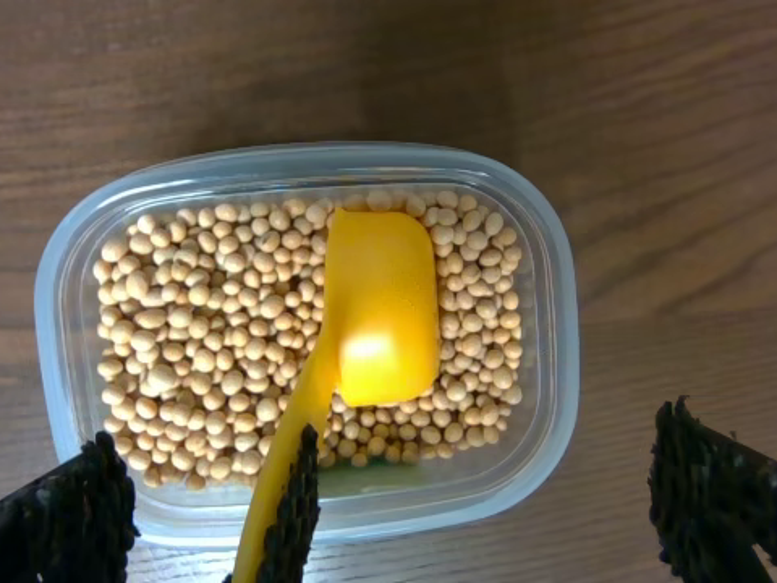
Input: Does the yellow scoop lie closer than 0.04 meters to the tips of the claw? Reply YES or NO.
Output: NO
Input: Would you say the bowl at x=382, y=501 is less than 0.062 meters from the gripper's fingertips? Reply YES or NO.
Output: NO
